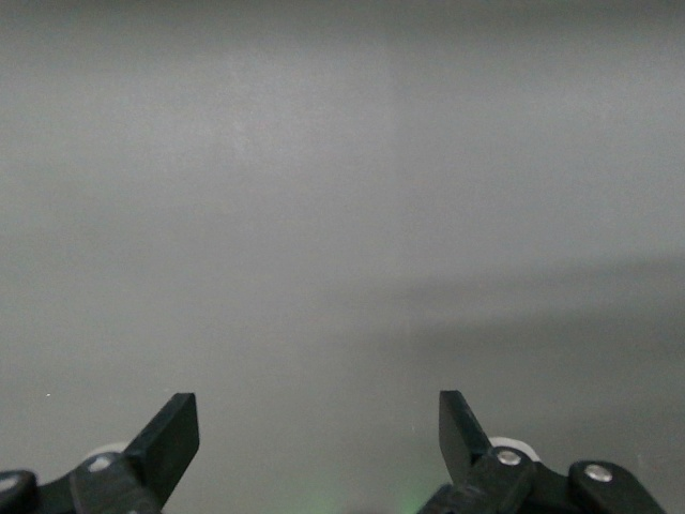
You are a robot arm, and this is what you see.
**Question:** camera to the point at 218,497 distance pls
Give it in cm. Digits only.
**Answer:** 67.7

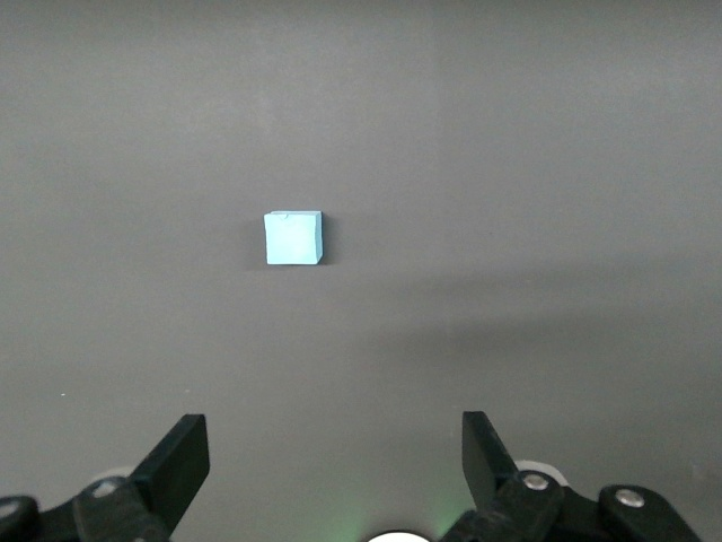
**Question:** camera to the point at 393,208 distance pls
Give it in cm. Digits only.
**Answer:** 56.6

